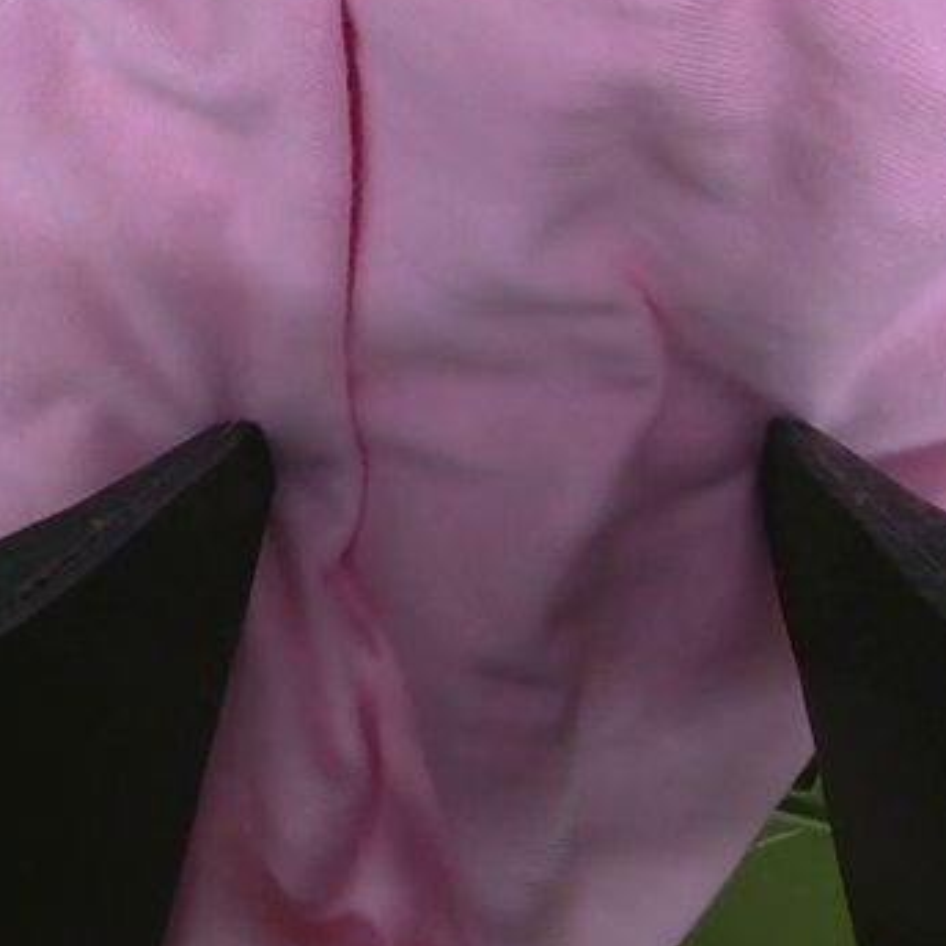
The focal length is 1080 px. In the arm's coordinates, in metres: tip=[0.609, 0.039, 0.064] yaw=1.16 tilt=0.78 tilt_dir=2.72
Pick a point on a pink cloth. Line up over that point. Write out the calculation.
Pink cloth: pixel (507, 75)
Where the gripper would land: (512, 443)
Error right in the picture ≈ 0.001 m
Error up in the picture ≈ 0.048 m
Picture right, in the arm's axes = (cos(yaw), sin(yaw)) = (cos(1.16), sin(1.16)) = (0.399, 0.917)
Picture up, in the arm's axes = (-sin(yaw), cos(yaw)) = (-0.917, 0.399)
Move = error right × picture right + error up × picture up = 0.001 × (0.399, 0.917) + 0.048 × (-0.917, 0.399) = (-0.044, 0.020) m
Target = tip + move = (0.609, 0.039) + (-0.044, 0.020) = (0.565, 0.059) m
Length of the move = √((-0.044)² + 0.020²) = 0.048 m
Lined up before moving (within 0.02 m)? 0.048 ≥ 0.02, so no
